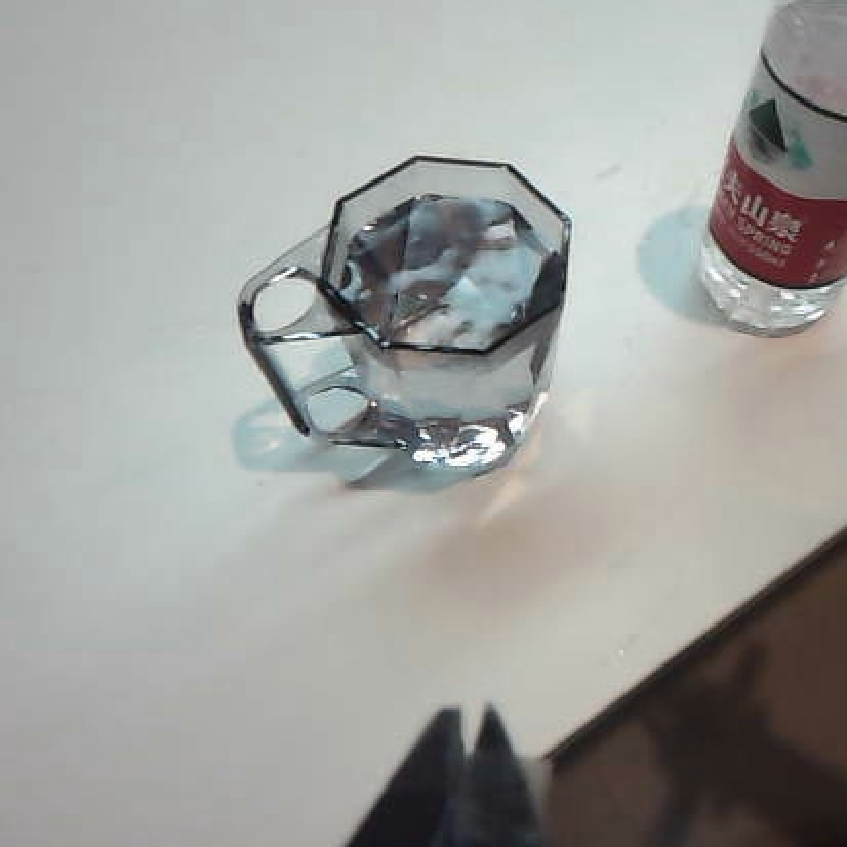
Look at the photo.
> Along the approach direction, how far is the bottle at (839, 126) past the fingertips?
24 centimeters
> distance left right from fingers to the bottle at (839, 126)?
10 centimeters to the right
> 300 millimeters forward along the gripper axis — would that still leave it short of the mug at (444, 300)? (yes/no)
no
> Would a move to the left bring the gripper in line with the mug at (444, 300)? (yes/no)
yes
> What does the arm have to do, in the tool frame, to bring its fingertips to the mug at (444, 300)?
3 centimeters to the left, then 5 centimeters down, then 22 centimeters forward
